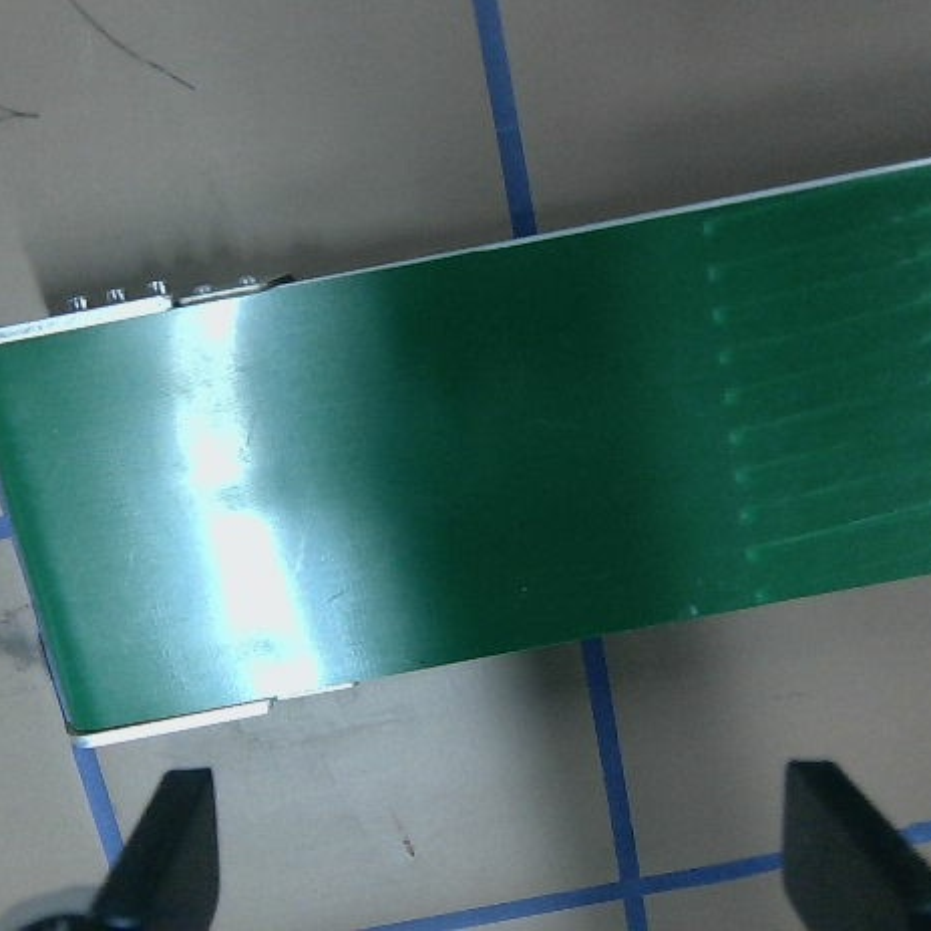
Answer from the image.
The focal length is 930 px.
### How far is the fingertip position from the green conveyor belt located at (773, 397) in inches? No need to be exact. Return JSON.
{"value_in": 9}

